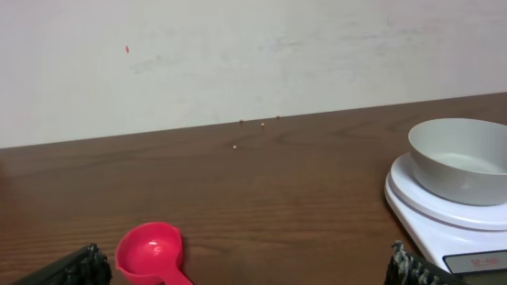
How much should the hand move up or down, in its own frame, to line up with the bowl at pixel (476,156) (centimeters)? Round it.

down: 7 cm

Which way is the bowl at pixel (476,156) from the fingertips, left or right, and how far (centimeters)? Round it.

right: 27 cm

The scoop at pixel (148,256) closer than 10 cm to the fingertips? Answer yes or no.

no

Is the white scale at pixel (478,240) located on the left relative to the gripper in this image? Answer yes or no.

no

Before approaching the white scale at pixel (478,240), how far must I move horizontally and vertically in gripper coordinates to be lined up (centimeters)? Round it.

right: 21 cm and down: 11 cm

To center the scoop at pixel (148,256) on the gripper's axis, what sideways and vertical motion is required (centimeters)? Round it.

left: 11 cm and down: 15 cm

